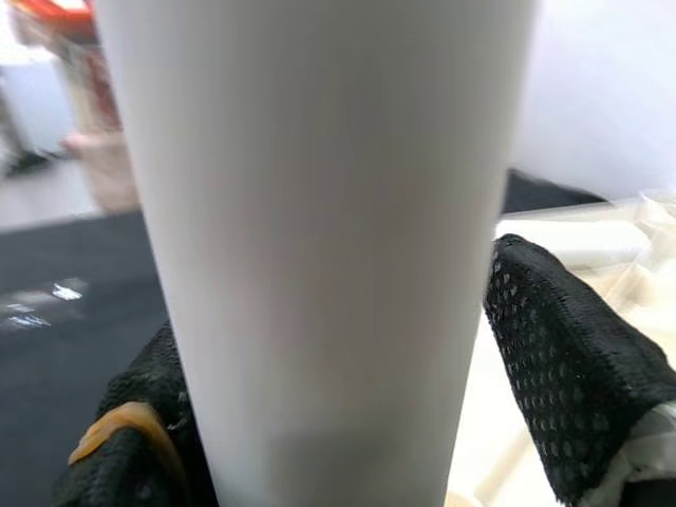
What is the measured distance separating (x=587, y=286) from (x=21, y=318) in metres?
0.420

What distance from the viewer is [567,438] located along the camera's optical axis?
0.061m

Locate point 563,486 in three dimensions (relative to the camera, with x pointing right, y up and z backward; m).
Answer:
(0.033, -0.035, -0.062)

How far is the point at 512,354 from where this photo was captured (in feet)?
0.247

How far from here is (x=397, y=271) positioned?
5.1 centimetres

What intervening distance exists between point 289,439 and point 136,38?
0.050 metres

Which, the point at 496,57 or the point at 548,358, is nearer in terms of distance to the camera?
the point at 496,57

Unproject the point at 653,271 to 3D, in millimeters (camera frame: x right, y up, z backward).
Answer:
(249, -17, -330)

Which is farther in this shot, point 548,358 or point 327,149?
point 548,358

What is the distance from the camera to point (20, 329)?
0.337m

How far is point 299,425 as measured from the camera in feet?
0.179

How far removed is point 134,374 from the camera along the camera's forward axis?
6.1 centimetres

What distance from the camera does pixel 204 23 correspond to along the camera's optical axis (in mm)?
40

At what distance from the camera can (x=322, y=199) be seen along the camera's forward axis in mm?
46

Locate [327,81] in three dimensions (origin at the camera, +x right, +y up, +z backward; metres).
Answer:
(-0.001, 0.017, -0.041)

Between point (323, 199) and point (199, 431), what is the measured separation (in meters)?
0.039

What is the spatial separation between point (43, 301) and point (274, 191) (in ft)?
1.367

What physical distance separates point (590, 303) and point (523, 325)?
0.011 m

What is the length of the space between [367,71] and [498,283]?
54mm

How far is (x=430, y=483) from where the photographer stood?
0.214 ft
